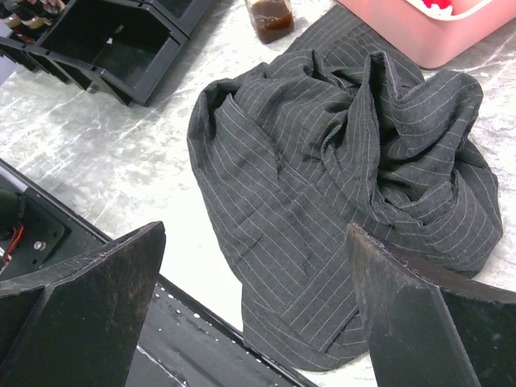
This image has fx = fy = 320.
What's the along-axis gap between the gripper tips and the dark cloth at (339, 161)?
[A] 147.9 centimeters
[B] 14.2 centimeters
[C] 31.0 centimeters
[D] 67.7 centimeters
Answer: B
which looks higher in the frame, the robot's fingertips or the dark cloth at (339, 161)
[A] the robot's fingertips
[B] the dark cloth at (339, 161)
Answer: B
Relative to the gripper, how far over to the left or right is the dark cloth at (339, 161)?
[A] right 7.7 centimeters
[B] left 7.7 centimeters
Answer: A
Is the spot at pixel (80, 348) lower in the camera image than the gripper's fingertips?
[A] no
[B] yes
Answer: B
